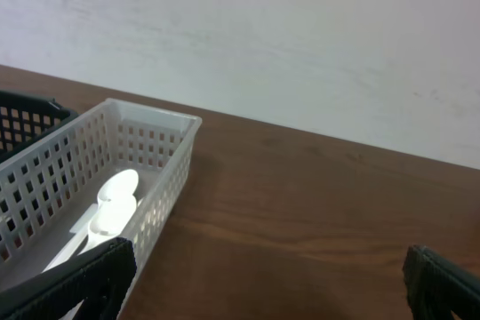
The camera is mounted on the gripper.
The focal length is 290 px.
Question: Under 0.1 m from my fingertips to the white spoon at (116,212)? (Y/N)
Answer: N.

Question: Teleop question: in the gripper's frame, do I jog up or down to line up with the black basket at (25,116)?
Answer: Down.

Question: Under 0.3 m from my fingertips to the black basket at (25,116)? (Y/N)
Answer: N.

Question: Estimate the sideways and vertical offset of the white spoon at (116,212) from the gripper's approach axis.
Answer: 0.164 m left, then 0.110 m down.

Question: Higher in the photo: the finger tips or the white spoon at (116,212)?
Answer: The white spoon at (116,212).

